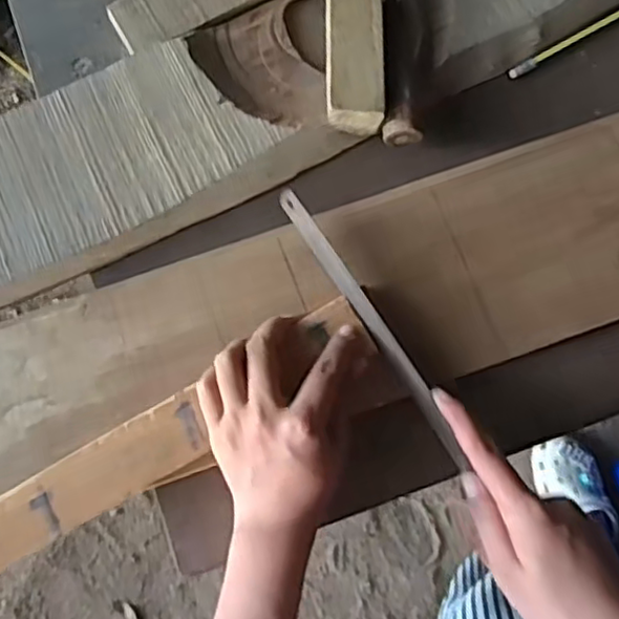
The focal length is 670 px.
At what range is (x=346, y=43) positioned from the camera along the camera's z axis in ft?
1.503

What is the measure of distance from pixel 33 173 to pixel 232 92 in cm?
15.9

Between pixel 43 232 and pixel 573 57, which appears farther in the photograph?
pixel 573 57

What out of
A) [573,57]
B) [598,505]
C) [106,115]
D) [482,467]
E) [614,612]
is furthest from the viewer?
[598,505]

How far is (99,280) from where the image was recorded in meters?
0.459

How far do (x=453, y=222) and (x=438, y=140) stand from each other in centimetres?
6.9

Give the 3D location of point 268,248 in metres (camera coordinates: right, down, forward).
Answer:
(-0.031, -0.044, 0.464)

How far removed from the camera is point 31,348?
435 millimetres

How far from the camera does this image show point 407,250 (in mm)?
474

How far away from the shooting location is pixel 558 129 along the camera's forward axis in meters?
0.513

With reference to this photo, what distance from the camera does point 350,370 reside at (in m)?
0.425

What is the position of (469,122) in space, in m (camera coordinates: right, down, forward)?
(0.117, -0.142, 0.508)

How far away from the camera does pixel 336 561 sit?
1.204 metres

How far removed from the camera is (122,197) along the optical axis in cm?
45.1

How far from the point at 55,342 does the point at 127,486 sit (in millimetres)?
106

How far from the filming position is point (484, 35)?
505 mm

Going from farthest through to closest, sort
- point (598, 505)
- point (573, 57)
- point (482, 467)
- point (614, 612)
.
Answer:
1. point (598, 505)
2. point (573, 57)
3. point (482, 467)
4. point (614, 612)

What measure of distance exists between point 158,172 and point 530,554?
318 millimetres

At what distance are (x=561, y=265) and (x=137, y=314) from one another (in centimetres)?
29.0

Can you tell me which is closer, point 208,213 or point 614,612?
point 614,612

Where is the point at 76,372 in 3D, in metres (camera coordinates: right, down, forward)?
(-0.156, 0.041, 0.435)

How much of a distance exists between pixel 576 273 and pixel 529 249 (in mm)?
34

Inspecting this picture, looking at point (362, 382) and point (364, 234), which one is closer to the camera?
point (362, 382)
